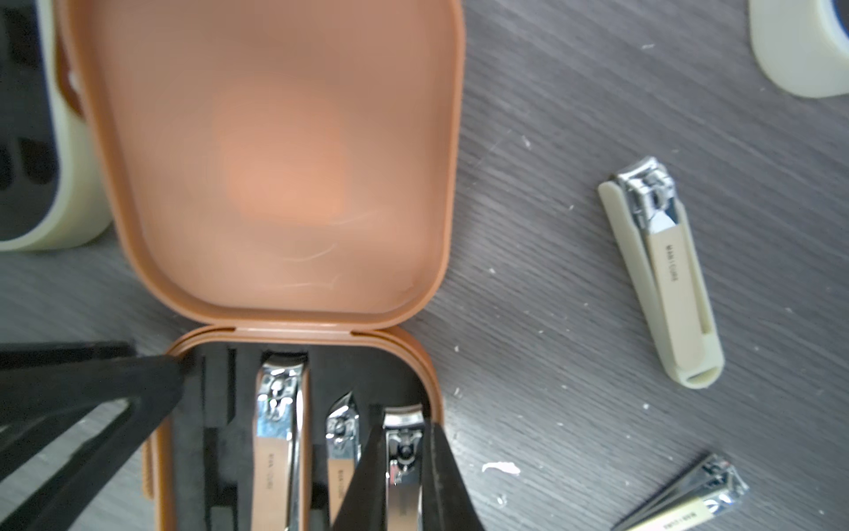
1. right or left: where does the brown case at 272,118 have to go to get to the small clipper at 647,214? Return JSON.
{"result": "right"}
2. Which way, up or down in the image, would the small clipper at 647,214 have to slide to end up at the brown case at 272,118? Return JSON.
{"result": "up"}
